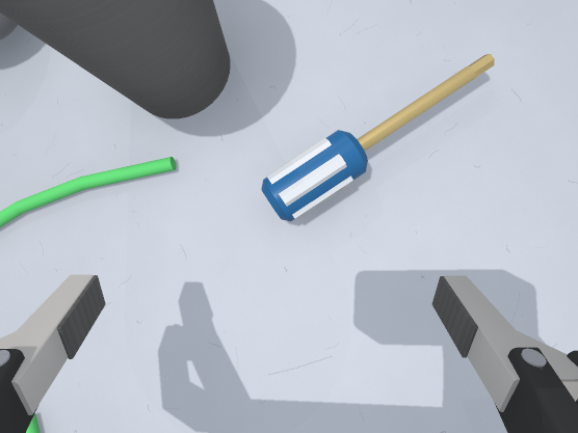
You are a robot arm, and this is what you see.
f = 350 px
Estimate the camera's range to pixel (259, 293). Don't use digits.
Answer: One hundred fifty-four millimetres.
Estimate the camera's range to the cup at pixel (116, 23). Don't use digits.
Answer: One hundred five millimetres.
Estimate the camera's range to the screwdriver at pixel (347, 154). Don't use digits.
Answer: One hundred thirty-eight millimetres.
